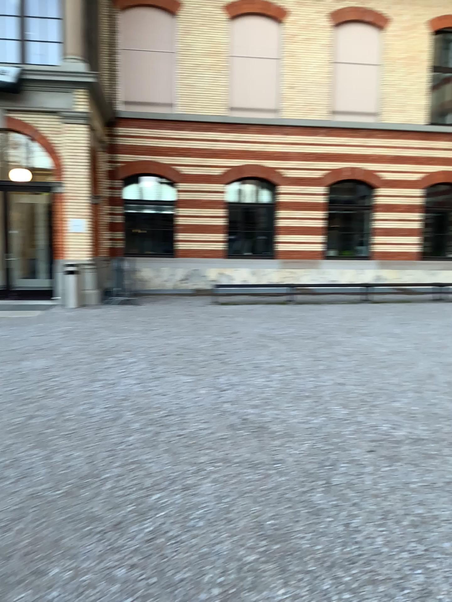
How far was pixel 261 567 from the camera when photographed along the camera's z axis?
2.40 meters

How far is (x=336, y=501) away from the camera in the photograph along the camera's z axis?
3006mm

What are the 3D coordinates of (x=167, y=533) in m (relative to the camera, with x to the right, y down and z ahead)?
(-0.31, 1.28, 2.65)

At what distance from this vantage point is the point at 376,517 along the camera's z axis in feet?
9.29

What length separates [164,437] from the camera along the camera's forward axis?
394 cm

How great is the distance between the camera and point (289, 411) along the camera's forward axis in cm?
454

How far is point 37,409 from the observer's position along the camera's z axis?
4492 millimetres

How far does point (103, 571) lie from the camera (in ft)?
7.73

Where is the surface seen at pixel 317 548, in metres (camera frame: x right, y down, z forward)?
(0.48, 1.30, 2.55)

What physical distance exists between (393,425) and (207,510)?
2025mm

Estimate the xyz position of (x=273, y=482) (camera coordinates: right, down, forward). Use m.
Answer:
(0.31, 1.22, 3.23)

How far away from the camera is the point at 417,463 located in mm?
3527

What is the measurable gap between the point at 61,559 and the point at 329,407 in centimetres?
285

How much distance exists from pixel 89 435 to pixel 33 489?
850mm

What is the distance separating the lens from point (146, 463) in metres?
3.49
